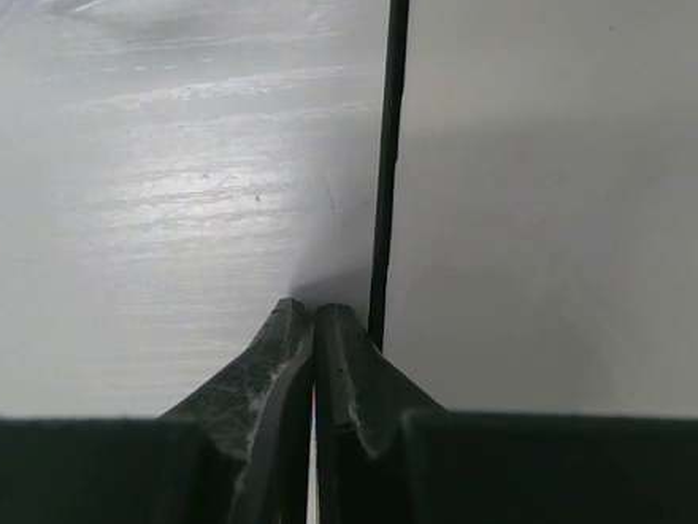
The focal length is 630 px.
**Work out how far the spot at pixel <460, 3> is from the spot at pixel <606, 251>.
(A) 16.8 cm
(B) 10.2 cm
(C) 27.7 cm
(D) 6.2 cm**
D

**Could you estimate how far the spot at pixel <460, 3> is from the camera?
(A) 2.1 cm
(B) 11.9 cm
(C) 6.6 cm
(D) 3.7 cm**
B

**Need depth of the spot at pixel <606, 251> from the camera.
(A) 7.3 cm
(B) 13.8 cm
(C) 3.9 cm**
B

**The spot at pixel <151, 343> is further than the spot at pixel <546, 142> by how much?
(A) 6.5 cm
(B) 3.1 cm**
B

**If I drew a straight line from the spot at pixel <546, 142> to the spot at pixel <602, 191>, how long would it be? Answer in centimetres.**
1.6 cm

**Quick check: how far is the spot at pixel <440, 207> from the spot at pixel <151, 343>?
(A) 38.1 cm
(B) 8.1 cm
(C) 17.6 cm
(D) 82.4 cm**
B

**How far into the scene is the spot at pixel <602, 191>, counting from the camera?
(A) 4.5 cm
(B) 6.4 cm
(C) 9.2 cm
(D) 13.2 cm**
D

